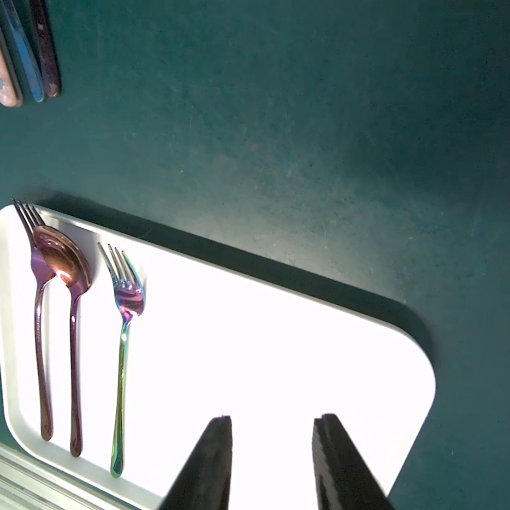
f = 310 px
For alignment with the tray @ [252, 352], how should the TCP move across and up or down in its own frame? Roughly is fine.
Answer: Left 14 mm, down 52 mm
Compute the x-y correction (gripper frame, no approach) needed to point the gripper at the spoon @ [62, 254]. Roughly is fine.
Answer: Left 140 mm, up 4 mm
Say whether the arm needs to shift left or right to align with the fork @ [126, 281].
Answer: Left
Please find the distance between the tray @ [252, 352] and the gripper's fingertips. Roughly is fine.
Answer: 114 mm
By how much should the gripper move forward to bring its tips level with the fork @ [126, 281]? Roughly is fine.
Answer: 123 mm
